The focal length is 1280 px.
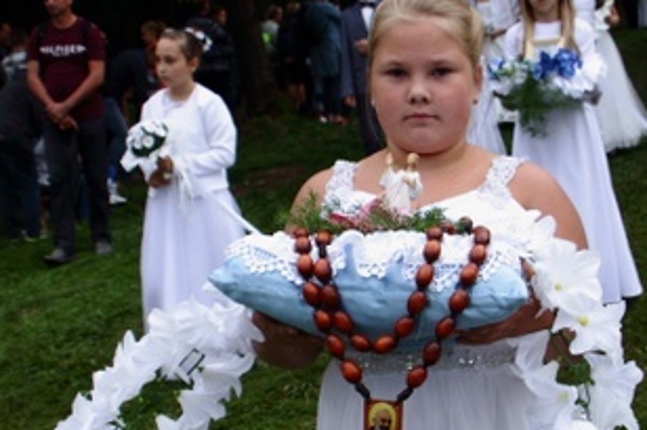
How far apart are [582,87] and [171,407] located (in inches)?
127

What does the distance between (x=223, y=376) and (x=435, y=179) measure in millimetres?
720

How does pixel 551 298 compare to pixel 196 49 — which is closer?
pixel 551 298

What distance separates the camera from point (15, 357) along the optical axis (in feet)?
31.3

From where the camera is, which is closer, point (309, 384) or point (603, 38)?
point (309, 384)

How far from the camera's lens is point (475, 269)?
8.51 ft

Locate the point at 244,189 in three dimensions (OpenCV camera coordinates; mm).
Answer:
(-926, -292, 15324)

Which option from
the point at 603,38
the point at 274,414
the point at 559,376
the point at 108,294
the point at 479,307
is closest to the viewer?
the point at 479,307

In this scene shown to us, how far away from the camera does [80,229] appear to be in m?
14.4

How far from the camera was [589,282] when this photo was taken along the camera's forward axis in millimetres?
2633

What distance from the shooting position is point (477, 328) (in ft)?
8.91

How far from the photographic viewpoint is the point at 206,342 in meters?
3.06

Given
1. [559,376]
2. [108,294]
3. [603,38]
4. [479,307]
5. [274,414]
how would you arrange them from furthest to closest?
[603,38] > [108,294] > [274,414] > [559,376] > [479,307]

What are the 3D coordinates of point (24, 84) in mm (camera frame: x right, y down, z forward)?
(-3147, -1361, 13866)

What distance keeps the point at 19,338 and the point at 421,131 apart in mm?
7506

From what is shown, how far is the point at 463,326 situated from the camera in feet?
8.65

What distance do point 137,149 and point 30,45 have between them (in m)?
4.59

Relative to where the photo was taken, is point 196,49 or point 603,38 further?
point 603,38

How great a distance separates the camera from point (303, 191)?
335cm

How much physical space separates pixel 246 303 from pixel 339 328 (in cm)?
22

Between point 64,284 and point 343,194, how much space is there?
346 inches

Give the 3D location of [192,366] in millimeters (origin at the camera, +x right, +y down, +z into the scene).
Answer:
(-322, 372, 3153)

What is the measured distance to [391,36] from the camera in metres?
3.09
